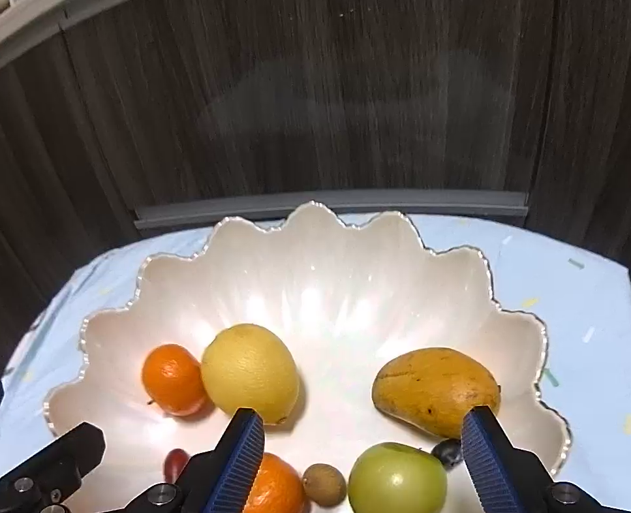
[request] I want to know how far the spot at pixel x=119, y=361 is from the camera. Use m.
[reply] approximately 0.24 metres
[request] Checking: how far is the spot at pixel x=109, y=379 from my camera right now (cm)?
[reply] approximately 24 centimetres
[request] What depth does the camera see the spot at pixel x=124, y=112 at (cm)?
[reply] approximately 48 centimetres
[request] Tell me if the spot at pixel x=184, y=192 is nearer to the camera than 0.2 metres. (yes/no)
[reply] no
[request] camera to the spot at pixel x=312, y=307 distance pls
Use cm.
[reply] approximately 29 centimetres
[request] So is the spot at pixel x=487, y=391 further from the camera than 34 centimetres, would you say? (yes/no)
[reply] no
